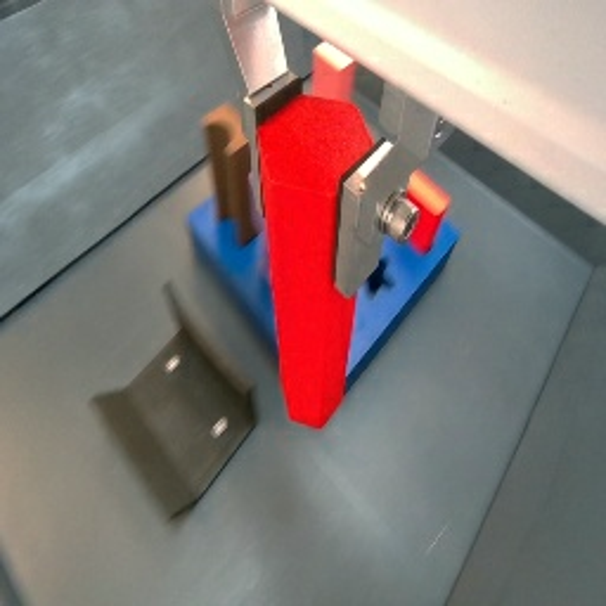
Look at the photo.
> Depth of the spot at [552, 384] from the viewer (mm)? Tell me briefly.
Approximately 400 mm.
> Roughly how far is the spot at [453, 202] from the spot at [181, 365] in the actual scene (mm)? Tell me briefly.
About 400 mm apart.
> Please compute the straight-line distance between the spot at [365, 98] and the spot at [53, 398]. In mm, please. Tell me briefly.
I'd say 545 mm.
> What's the camera's distance to the spot at [453, 202] (mm)? Tell me briefly.
Its depth is about 521 mm.
> What distance separates the spot at [53, 398] from the camera (mm)? Tell me briefly.
385 mm from the camera.
